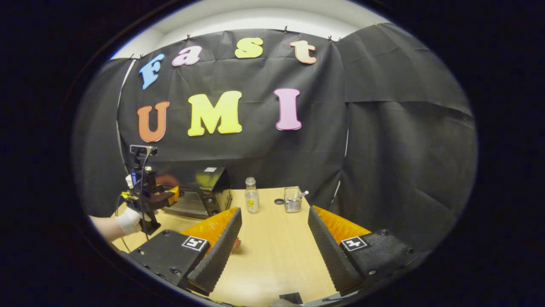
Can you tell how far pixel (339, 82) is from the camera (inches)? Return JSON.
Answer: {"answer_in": 29.8}
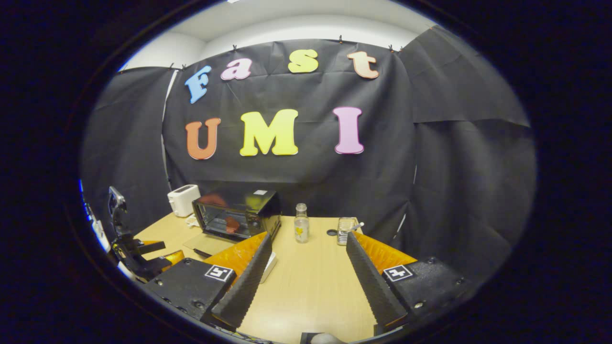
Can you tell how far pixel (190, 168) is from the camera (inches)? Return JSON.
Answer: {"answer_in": 35.6}
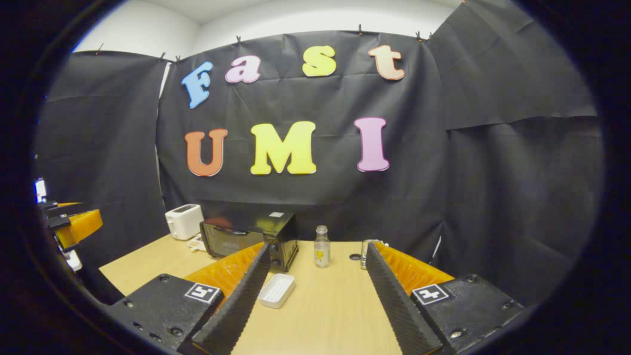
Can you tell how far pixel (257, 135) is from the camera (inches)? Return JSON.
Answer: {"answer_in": 39.4}
